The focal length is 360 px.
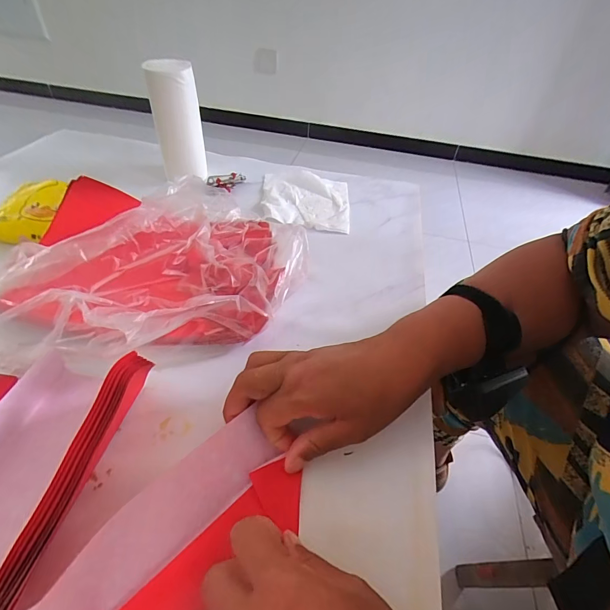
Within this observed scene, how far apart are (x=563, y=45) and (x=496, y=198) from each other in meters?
0.467

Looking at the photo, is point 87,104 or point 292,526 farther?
point 87,104

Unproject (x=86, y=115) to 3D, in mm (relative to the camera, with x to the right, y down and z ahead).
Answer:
(-808, -701, 1314)

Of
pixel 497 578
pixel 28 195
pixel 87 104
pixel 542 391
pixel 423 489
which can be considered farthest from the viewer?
pixel 87 104

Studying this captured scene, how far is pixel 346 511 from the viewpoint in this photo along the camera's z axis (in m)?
0.260

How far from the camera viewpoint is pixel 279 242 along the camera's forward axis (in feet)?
1.426

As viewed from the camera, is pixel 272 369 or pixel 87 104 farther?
pixel 87 104

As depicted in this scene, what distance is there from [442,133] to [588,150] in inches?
22.53

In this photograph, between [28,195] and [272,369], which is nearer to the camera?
[272,369]

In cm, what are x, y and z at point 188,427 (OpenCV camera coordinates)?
(-9.3, 9.8, 28.6)

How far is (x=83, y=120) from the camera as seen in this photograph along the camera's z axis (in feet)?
4.419

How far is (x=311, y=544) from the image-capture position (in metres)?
0.247

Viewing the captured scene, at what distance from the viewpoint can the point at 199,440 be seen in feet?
0.917

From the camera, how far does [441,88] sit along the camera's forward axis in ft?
3.311

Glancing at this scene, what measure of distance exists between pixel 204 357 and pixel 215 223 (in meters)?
0.162

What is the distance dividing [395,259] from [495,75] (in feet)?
3.168

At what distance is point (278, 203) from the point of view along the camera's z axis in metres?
0.512

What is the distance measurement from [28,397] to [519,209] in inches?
58.79

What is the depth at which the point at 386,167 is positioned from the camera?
4.318ft

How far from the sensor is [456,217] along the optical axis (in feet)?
4.218

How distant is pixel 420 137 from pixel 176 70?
968 mm

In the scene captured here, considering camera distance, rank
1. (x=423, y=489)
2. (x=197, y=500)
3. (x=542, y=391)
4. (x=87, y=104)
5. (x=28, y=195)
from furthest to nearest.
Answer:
1. (x=87, y=104)
2. (x=28, y=195)
3. (x=542, y=391)
4. (x=423, y=489)
5. (x=197, y=500)

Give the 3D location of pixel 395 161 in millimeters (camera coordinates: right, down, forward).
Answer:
(330, -523, 1301)
